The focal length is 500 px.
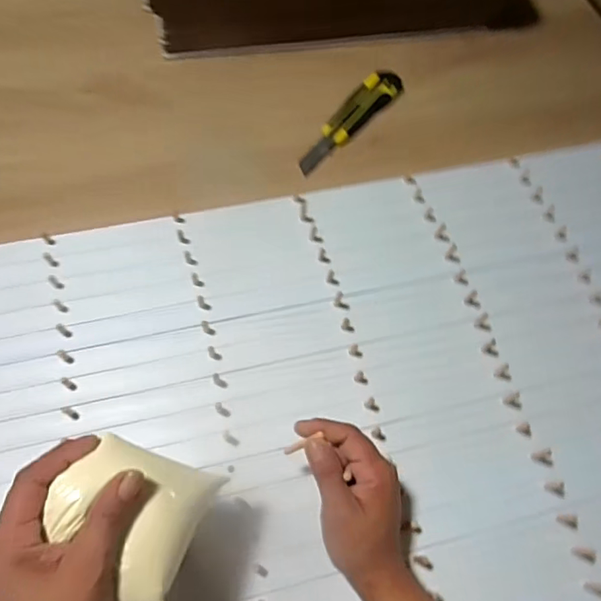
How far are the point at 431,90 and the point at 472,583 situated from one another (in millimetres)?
595

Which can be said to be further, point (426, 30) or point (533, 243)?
point (426, 30)

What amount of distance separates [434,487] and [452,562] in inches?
2.46

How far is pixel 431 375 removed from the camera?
50.1 centimetres

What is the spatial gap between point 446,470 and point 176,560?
267mm

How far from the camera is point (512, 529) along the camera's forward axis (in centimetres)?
43.7

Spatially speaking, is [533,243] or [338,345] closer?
[338,345]

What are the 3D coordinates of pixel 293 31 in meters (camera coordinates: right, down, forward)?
(-0.010, -0.387, 0.724)

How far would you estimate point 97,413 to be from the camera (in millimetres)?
442

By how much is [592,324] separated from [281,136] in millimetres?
441

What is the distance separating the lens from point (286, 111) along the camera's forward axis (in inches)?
27.13

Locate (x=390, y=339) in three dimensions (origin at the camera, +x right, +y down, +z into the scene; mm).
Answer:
(95, 41, 530)

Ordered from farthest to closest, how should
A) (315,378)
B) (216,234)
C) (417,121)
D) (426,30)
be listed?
(426,30) → (417,121) → (216,234) → (315,378)

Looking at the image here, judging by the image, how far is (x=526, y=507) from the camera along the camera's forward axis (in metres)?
0.44

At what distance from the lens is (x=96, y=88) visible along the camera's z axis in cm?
66.8

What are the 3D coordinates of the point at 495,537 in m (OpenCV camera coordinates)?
(0.170, 0.206, 0.439)

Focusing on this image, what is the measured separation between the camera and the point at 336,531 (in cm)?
35.4

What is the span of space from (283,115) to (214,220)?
244mm

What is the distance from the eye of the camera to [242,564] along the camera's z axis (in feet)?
1.30

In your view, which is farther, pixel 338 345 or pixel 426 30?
pixel 426 30

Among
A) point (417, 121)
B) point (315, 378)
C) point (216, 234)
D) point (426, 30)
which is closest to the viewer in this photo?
point (315, 378)

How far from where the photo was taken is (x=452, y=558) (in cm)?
44.6

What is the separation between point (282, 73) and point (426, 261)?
0.35 meters
